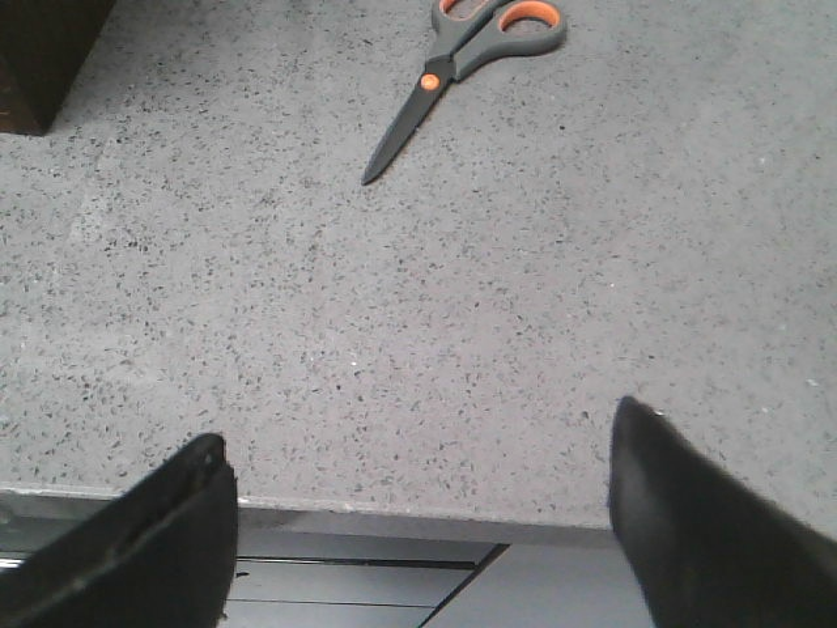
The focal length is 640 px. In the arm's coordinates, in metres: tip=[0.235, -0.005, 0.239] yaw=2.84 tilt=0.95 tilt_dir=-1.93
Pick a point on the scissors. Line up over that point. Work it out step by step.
Scissors: pixel (468, 42)
Going straight down, the gripper lands at: (400, 602)
Gap right in the picture ≈ 0.038 m
Gap up in the picture ≈ 0.305 m
Picture right, in the arm's axes = (cos(yaw), sin(yaw)) = (cos(2.84), sin(2.84)) = (-0.955, 0.297)
Picture up, in the arm's axes = (-sin(yaw), cos(yaw)) = (-0.297, -0.955)
Move = gap right * picture right + gap up * picture up = 0.038 * (-0.955, 0.297) + 0.305 * (-0.297, -0.955) = (-0.127, -0.280) m
Target = tip + move = (0.235, -0.005) + (-0.127, -0.280) = (0.108, -0.285) m
Length of the move = sqrt((-0.127)^2 + (-0.280)^2) = 0.307 m
Lined up already (within 0.02 m)? 0.307 >= 0.02, so no
